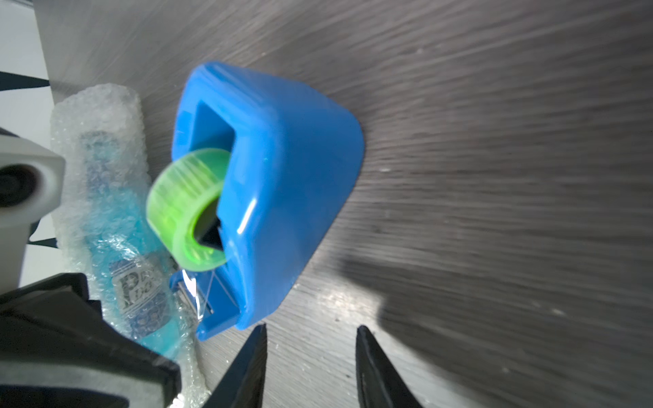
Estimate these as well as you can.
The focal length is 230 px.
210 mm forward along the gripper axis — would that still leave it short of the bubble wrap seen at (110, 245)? No.
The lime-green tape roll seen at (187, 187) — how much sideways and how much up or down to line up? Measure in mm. left: 43, up: 59
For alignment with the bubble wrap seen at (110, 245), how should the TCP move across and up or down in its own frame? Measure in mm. left: 174, down: 26
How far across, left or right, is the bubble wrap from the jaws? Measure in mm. left: 174
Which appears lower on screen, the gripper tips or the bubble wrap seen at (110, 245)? The gripper tips.
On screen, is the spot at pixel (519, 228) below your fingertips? No.
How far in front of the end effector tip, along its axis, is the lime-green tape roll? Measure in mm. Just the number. 7
